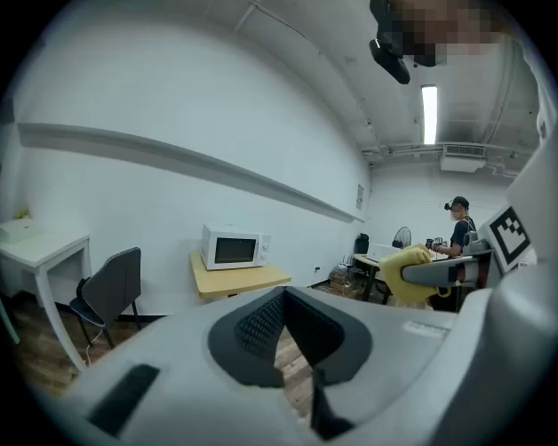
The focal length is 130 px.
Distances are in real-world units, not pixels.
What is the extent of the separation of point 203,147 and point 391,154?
3620 mm

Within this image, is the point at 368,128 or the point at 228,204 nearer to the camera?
the point at 228,204

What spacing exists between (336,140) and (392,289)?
2.435 metres

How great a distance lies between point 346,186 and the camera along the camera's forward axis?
223.1 cm

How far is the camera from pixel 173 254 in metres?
0.940

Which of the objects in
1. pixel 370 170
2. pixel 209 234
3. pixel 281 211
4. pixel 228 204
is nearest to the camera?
pixel 209 234

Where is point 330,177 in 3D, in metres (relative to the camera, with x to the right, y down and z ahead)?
(0.787, -0.697, 1.899)

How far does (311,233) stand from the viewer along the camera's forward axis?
6.540 feet

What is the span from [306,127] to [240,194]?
3.969 feet

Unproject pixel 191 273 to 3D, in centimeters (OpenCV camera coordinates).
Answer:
(-78.8, 45.2, 104.1)

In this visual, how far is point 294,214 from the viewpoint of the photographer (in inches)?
68.29

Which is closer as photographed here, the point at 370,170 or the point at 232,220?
the point at 232,220

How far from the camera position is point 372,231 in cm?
302.9

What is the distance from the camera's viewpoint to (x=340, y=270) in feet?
8.010

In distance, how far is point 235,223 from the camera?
49.80 inches

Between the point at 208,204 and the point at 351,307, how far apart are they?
1.239 m

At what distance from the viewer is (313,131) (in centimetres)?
156.2
